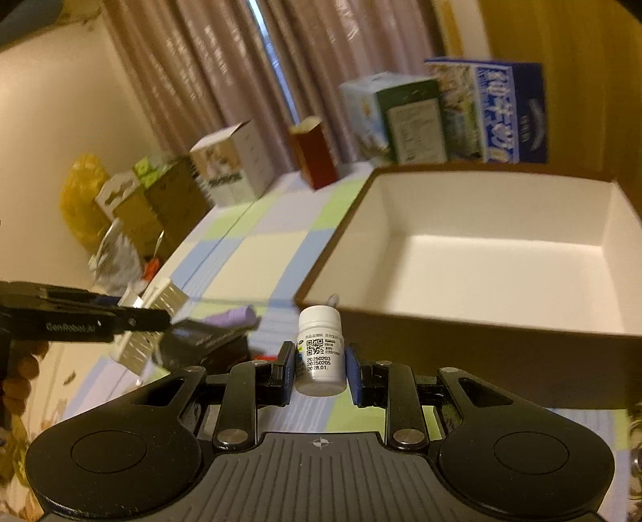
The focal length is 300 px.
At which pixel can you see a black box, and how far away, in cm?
[209, 341], 33.0 cm

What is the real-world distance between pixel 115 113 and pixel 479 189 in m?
2.212

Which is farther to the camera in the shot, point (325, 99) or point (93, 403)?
point (325, 99)

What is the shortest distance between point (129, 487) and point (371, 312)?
0.615 ft

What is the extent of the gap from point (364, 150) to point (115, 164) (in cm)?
177.8

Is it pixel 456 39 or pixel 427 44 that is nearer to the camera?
pixel 456 39

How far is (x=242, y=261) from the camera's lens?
0.549 metres

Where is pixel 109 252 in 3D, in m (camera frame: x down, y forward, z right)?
(-0.111, 1.077, -0.921)

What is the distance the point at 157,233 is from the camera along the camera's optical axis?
1.225 metres

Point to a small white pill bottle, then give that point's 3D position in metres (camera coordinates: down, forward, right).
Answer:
(321, 351), at (0.033, 0.131, 0.001)

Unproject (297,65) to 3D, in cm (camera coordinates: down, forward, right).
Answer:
(-104.7, 120.6, -10.7)

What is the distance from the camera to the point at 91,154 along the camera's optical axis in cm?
126.1

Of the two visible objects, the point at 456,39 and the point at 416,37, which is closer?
the point at 456,39

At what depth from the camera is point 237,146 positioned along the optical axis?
64.6cm

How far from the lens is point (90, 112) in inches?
50.74

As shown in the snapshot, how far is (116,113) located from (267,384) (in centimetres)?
227.3

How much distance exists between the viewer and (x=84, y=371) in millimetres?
913

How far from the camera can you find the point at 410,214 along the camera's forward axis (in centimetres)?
41.7

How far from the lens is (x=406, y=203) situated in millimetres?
407
